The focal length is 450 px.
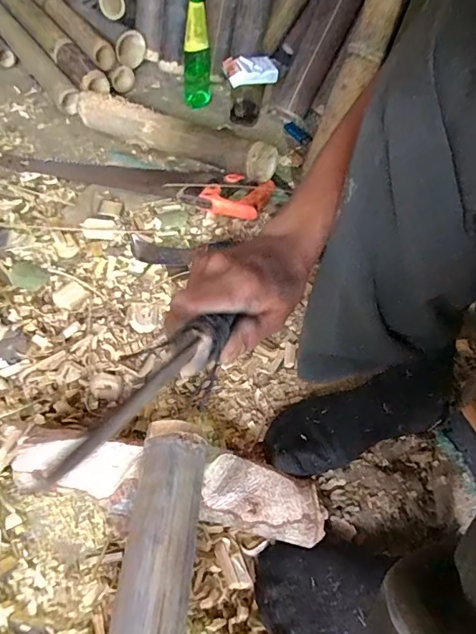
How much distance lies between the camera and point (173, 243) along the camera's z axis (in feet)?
2.427

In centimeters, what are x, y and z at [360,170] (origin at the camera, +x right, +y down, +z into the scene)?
(9.3, -11.0, 34.5)

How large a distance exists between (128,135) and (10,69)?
392mm

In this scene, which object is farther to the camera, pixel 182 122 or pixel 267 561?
pixel 182 122

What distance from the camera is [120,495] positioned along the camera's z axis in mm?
461

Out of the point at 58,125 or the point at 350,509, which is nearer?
the point at 350,509

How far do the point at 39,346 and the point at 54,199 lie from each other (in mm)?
309

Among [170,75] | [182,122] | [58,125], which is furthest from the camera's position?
[170,75]

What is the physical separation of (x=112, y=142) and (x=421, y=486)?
801 mm

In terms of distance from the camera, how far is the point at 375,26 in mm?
698

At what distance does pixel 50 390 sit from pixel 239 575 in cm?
32.4

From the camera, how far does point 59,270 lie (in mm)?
692

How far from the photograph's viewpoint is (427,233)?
34.9 centimetres

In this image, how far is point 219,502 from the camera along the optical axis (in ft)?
1.504

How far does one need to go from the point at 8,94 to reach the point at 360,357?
951 mm

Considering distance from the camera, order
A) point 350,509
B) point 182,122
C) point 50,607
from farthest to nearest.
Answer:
point 182,122
point 350,509
point 50,607

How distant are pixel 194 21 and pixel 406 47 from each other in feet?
2.311

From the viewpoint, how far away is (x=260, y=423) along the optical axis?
0.567 meters

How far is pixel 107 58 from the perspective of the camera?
3.060ft

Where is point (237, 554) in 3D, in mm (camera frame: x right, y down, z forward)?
(0, 256, 469)

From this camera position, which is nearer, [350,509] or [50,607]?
[50,607]

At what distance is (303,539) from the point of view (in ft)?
1.470

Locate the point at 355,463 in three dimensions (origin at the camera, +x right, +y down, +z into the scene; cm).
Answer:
(14.2, 17.7, 52.9)
